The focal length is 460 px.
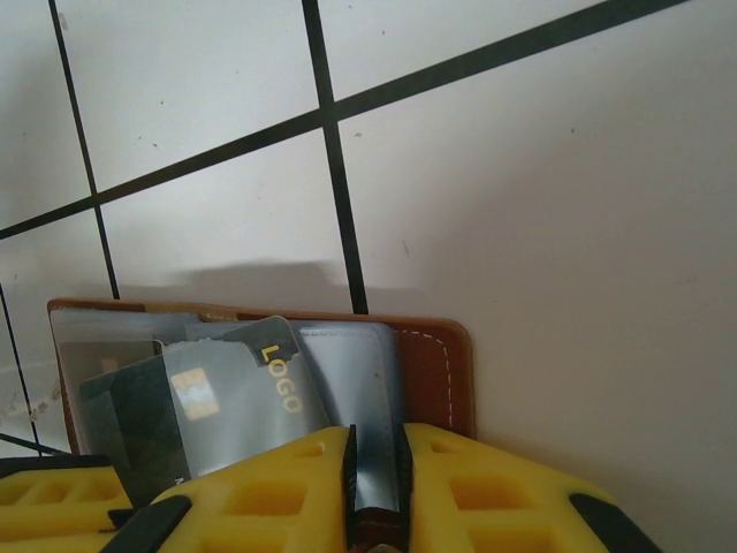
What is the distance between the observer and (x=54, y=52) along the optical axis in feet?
0.486

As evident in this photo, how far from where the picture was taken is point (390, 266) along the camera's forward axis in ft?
0.301

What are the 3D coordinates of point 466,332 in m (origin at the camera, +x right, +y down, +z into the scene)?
(0.019, 0.010, 0.085)

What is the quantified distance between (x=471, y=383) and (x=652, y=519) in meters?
0.035

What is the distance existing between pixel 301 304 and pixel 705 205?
3.09 inches

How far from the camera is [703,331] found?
0.065 m

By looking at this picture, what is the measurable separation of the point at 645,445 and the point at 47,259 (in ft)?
0.663

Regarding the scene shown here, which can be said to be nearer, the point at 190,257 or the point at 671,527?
the point at 671,527

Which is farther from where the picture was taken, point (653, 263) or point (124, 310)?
point (124, 310)

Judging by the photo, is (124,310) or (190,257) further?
(124,310)

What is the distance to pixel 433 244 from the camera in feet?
0.282

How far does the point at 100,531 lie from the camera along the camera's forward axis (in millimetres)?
105

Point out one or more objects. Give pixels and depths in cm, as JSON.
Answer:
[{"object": "white tiled worktop", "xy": [518, 173], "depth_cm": 7.5}, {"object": "open reddish-brown leather bifold wallet", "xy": [443, 358], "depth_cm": 8.9}]

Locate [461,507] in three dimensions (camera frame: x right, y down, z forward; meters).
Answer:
(0.014, 0.035, 0.070)

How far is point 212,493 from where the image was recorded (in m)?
0.065

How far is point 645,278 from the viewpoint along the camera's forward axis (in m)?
0.068

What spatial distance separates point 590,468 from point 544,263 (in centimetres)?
3.6

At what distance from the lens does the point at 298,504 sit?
0.068m
